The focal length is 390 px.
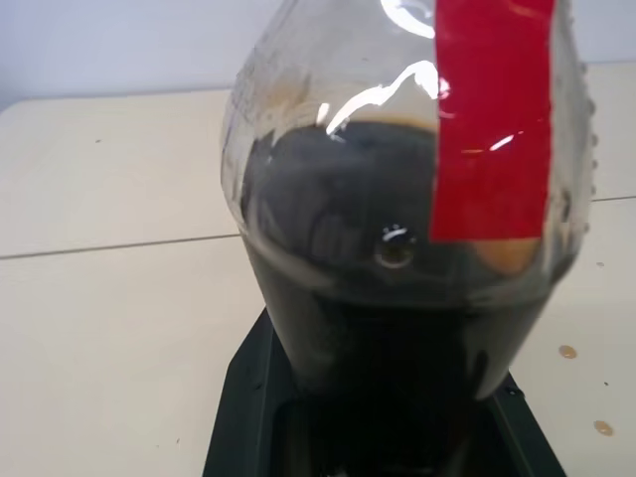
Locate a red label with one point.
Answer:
(492, 110)

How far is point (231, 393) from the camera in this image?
0.062m

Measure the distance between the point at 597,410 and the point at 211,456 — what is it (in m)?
0.143

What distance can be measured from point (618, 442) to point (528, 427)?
0.099 m

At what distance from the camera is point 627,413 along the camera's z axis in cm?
13.5

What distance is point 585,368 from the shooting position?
0.489 feet

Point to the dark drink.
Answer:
(379,299)

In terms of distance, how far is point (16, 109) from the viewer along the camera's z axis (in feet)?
1.423

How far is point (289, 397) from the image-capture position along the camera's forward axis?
6.2cm

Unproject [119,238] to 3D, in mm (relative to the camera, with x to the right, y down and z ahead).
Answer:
(-114, -1, 225)

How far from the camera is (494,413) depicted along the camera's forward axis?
0.209 feet

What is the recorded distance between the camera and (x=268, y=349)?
0.068 m

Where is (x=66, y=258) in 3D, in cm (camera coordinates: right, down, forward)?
(-13.5, 1.0, 20.9)

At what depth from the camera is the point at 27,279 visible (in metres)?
0.196
